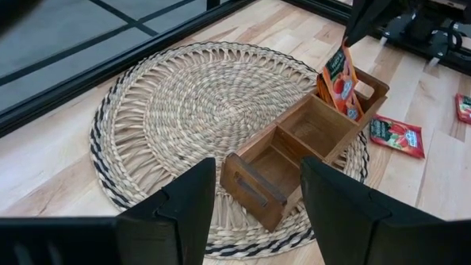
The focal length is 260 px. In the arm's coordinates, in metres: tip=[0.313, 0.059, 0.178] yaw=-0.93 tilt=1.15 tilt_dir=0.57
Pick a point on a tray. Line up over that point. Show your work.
Tray: pixel (298, 151)
Where the gripper would land: below the image
Error right in the image ≈ 0.081 m
Error up in the image ≈ 0.124 m
Image right, in the arm's axes = (cos(yaw), sin(yaw)) = (cos(-0.93), sin(-0.93)) = (0.598, -0.802)
Image up, in the arm's axes = (-sin(yaw), cos(yaw)) = (0.802, 0.598)
Move = error right * image right + error up * image up = 0.081 * (0.598, -0.802) + 0.124 * (0.802, 0.598) = (0.148, 0.009) m
Goal = tip + move = (0.313, 0.059) + (0.148, 0.009) = (0.461, 0.068) m
Distance to move = sqrt(0.148^2 + 0.009^2) = 0.148 m
Lined up already (within 0.02 m)? 0.148 >= 0.02, so no
